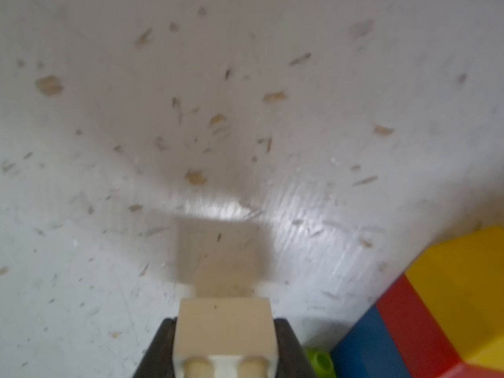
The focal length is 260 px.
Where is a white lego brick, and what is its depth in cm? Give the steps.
Position in the image: (225, 352)
Edges: (172, 358), (277, 358)
Span in the image = 277 - 172 = 105 px
True span ≈ 3.0 cm
Depth = focal length × true span / span in the image = 260 × 3.0 / 105 = 7.4 cm
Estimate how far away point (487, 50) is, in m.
0.06
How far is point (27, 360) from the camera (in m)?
0.14
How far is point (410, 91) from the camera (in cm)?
6.8
